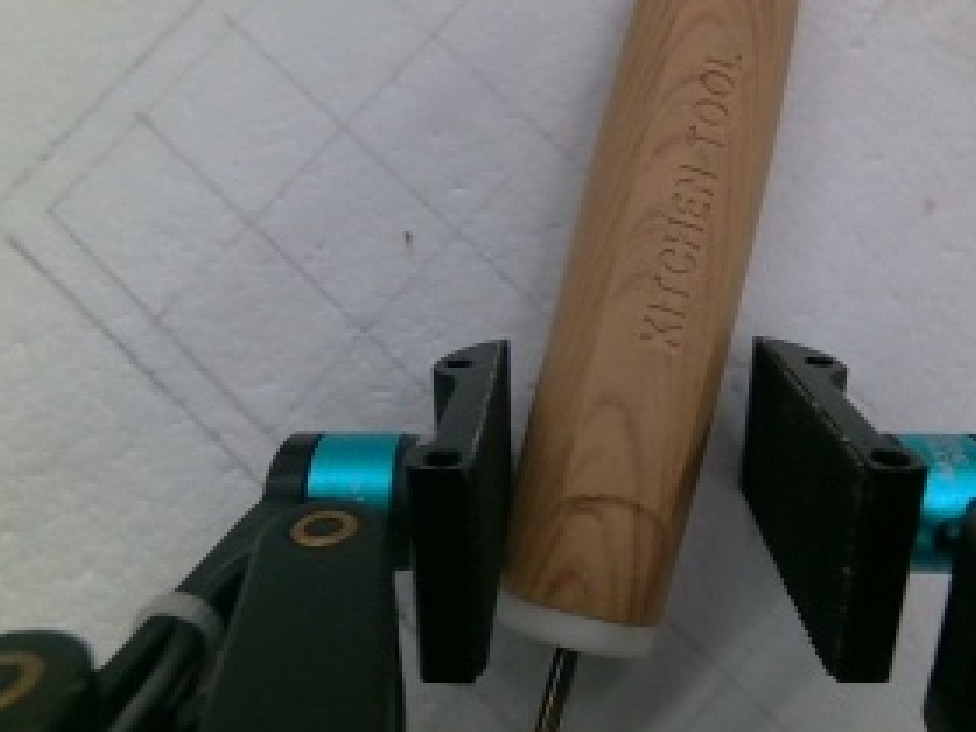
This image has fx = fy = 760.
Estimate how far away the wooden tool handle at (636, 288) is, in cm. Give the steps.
Actual size ≈ 1.8 cm
Edge pixels: (569, 272), (732, 311)
Size in pixels = √((732 − 569)² + (311 − 272)²) = 168 px
Distance from the camera = focal length × actual size / size in pixels = 760 × 1.8 / 168 = 8.1 cm
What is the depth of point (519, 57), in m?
0.11
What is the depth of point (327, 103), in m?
0.11
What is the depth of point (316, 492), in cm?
7.3
